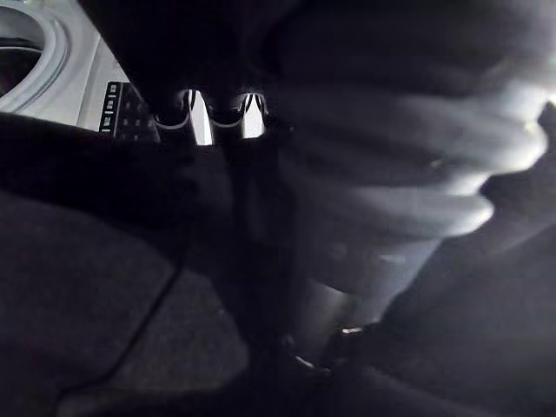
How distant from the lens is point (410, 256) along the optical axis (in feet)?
0.215

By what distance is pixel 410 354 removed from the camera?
0.094 meters

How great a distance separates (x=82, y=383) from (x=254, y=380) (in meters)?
0.059

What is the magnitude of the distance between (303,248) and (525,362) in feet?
0.286

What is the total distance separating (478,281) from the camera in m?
0.105

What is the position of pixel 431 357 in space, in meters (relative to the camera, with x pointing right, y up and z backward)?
(0.052, -0.050, -0.093)

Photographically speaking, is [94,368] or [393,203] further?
[94,368]

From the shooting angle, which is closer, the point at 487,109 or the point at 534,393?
the point at 487,109

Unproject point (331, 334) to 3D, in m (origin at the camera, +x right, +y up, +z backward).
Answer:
(0.015, -0.037, -0.083)

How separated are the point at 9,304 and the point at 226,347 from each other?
3.28 inches

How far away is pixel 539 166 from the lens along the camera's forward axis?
0.321ft

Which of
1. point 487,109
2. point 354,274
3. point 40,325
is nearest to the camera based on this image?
point 487,109

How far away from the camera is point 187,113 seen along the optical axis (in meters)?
0.104

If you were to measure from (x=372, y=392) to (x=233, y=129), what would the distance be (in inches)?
4.19

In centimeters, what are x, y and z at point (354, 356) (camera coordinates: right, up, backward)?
(2.3, -4.6, -8.7)

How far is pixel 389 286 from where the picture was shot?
72 millimetres

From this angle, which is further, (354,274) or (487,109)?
(354,274)

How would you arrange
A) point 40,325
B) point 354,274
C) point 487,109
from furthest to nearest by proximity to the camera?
point 40,325
point 354,274
point 487,109

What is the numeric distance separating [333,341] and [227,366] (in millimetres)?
35

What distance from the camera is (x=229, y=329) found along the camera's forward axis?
90mm

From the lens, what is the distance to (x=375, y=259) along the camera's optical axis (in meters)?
0.067

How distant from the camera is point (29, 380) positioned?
0.086 meters

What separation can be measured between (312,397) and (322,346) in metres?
0.014
